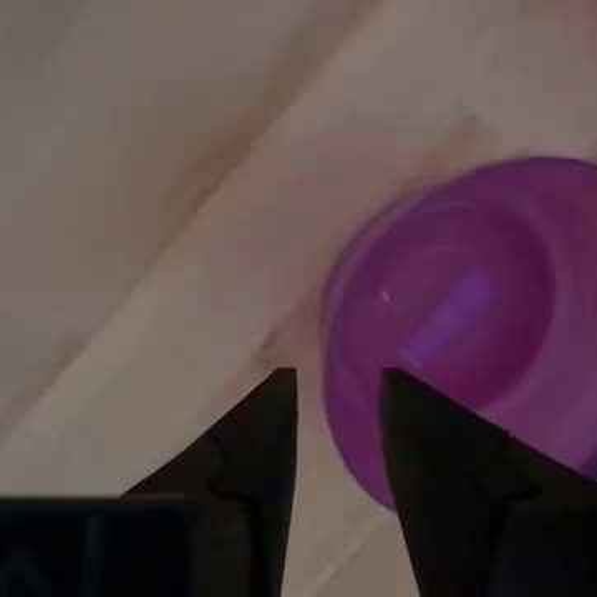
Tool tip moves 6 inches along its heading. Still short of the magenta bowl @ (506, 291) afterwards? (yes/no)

no

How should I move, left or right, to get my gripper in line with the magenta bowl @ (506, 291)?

My answer: right.

